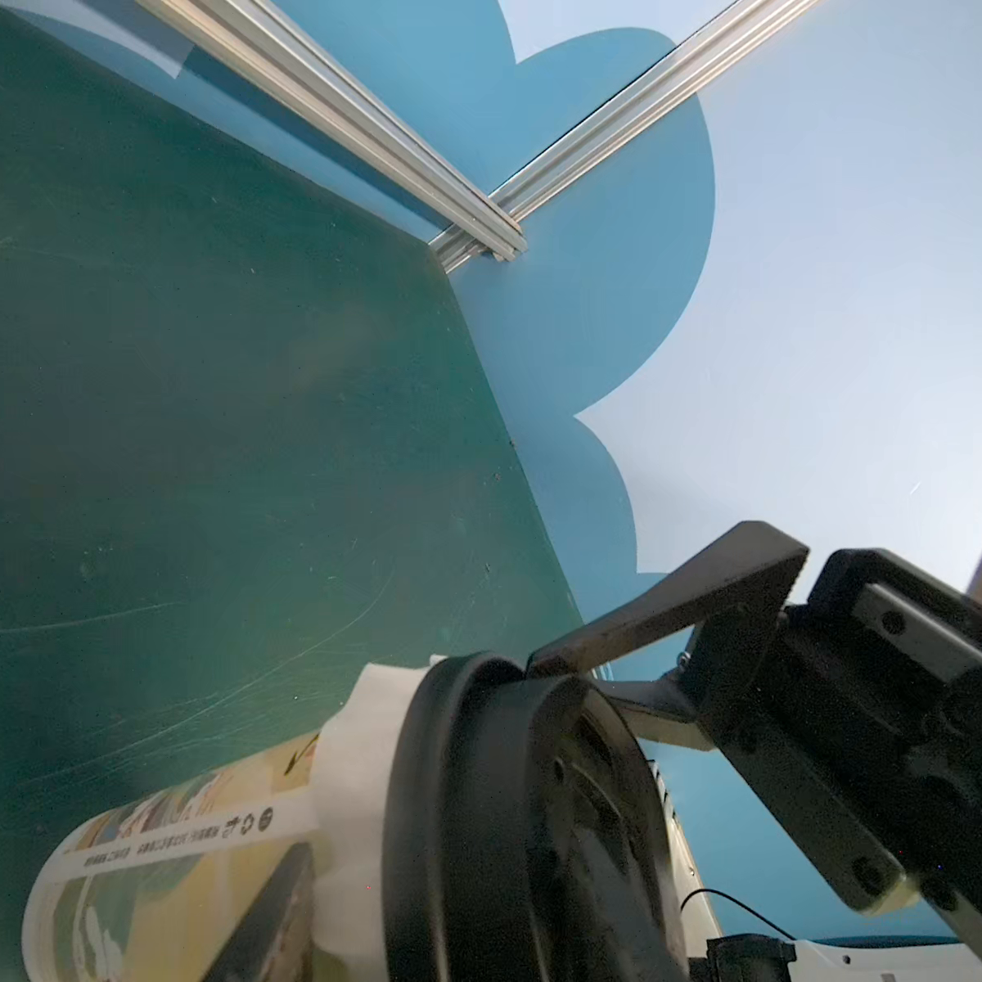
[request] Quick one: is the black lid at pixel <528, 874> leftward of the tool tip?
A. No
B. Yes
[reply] A.
